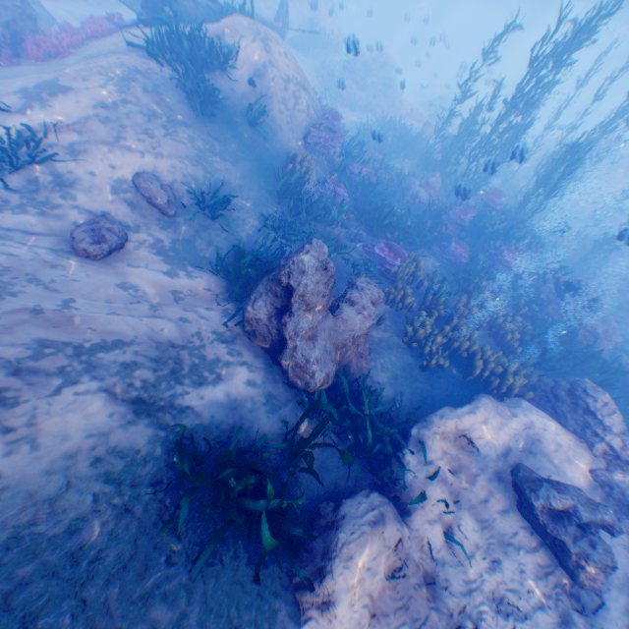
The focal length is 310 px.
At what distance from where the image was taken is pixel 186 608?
3.13 meters

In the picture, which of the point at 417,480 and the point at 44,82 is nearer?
the point at 417,480

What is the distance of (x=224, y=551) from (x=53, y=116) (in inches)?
386

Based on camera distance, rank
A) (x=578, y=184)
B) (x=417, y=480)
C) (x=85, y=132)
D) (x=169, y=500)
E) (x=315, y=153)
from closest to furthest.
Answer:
(x=169, y=500), (x=417, y=480), (x=85, y=132), (x=315, y=153), (x=578, y=184)

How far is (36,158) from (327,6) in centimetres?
3218

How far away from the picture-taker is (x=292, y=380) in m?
5.64

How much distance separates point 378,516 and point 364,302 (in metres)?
3.92

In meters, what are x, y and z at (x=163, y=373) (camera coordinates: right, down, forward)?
(-2.30, 0.91, 4.79)

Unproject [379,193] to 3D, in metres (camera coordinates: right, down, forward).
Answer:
(2.84, -5.27, 13.66)

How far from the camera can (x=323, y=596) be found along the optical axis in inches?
147

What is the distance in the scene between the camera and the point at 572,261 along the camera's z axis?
656 inches

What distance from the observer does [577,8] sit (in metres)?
32.2

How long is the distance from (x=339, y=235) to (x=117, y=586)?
8.95 metres

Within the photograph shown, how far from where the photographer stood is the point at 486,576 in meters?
4.77

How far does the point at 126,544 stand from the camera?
314 centimetres

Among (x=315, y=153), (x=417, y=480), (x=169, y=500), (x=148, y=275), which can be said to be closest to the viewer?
(x=169, y=500)

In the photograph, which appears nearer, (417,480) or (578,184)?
(417,480)

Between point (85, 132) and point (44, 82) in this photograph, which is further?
point (44, 82)

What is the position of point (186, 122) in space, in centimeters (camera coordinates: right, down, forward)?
(-379, -568, 930)

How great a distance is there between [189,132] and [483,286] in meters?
10.6

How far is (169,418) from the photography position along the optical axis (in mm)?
4316

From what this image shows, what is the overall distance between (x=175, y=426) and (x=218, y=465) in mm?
806

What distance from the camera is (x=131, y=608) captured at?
2885mm
